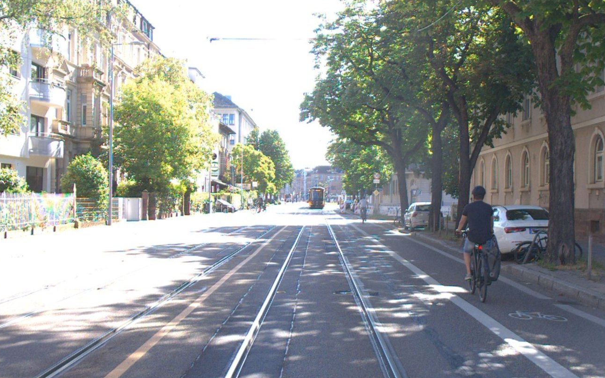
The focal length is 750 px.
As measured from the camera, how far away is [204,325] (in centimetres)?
923

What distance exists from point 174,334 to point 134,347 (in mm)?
859

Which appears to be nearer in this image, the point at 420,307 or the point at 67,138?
the point at 420,307

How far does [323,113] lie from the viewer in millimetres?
46990

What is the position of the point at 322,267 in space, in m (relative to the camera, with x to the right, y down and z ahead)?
(0.45, 1.72, 17.31)

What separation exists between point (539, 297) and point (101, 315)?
24.5 ft

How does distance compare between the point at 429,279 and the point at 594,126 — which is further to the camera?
the point at 594,126

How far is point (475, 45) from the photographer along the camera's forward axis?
105 ft

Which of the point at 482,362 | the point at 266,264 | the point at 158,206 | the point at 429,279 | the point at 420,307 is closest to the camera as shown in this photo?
the point at 482,362

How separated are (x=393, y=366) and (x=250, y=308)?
3954 mm

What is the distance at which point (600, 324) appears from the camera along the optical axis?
1018 cm

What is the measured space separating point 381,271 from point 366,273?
0.54 m

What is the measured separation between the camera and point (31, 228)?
27093 millimetres

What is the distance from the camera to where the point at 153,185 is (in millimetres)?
50463

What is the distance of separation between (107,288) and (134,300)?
7.10ft

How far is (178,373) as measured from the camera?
268 inches

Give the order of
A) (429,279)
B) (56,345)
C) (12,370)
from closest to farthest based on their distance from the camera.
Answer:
(12,370), (56,345), (429,279)

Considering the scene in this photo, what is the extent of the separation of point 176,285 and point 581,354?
781 cm

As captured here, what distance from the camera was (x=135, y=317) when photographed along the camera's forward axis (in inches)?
391

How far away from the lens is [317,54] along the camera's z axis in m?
34.2

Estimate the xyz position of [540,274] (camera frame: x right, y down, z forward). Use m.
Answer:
(4.93, 1.70, 15.64)

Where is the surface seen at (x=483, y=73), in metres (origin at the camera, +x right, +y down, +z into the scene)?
(6.18, -3.74, 25.72)

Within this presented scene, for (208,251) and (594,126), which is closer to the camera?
(208,251)
